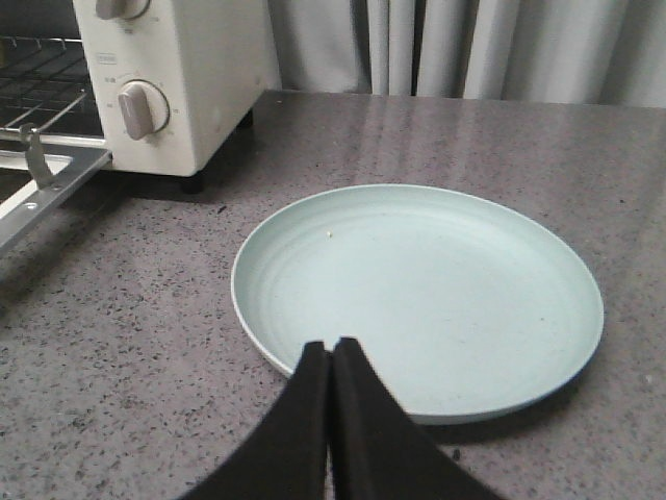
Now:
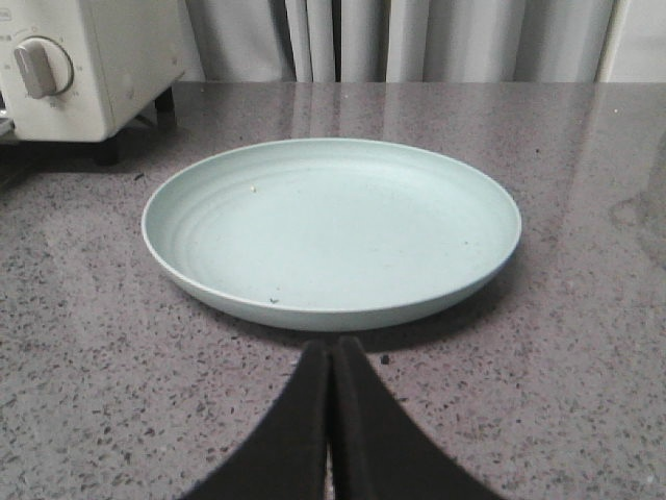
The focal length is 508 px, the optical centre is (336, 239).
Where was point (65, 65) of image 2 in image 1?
[162, 107]
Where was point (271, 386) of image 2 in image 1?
hidden
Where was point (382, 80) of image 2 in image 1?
[460, 95]
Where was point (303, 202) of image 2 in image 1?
[377, 253]
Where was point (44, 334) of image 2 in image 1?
[142, 390]
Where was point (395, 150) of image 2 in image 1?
[473, 203]
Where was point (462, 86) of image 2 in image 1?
[544, 108]
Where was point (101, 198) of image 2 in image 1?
[188, 233]
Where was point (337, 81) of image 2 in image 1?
[413, 95]
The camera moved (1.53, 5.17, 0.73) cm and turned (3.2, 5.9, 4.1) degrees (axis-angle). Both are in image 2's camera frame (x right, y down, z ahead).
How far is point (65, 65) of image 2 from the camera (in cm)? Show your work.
Match in image 1: (162, 107)
Lens distortion: small
With the camera's turn undone = (162, 107) rotated by (-3.2, -5.9, -4.1) degrees = (95, 147)
Parallax in y = 147 - 65 = 82 px
Pixels from centre = 147 - 239 = -92 px
Depth = (focal length × move down - pixels from centre × move ahead) / parallax = (508 × 5.17 - (-92) × 0.73) / 82 = (2626.36 - (-67.16)) / 82 = 2693.52 / 82 = 32.8 cm
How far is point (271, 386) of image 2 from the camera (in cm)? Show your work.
Match in image 1: hidden, so can't triangulate
Depth by eye ≈ 19.9 cm
